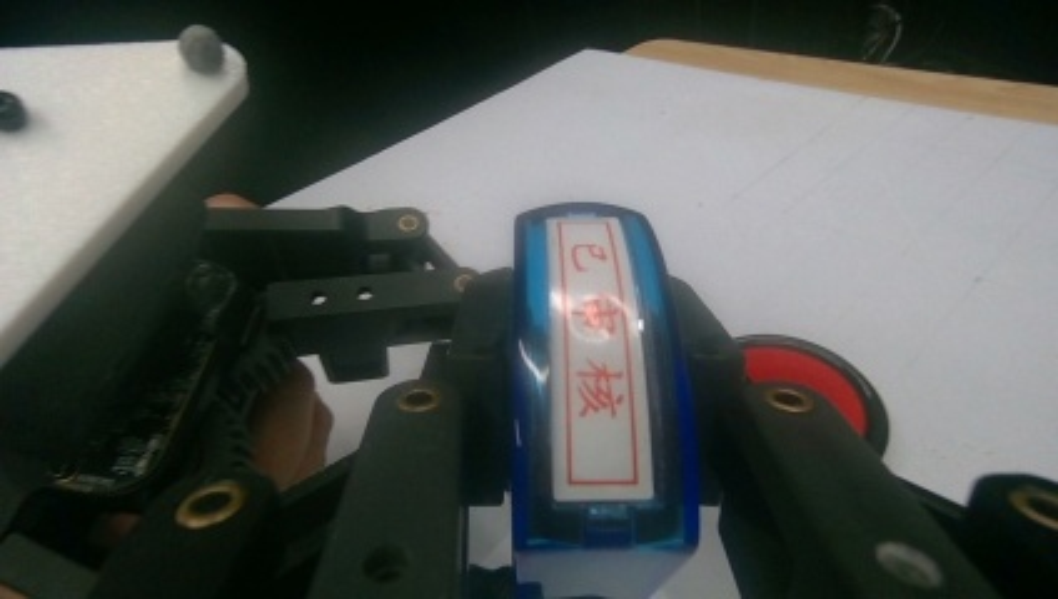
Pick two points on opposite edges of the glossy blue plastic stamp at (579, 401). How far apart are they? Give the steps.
True size ≈ 2.5 cm
Endpoints: (515, 401), (689, 401)
Size in pixels = 689 - 515 = 174 px
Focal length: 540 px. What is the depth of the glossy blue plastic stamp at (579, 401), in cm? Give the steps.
Depth = focal length × true size / size in pixels = 540 × 2.5 / 174 = 7.8 cm
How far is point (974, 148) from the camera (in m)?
0.301
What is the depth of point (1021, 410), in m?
0.184
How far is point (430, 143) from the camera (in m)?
0.444
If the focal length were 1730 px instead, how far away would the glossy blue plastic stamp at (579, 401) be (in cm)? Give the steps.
Depth = focal length × true size / size in pixels = 1730 × 2.5 / 174 = 24.9 cm
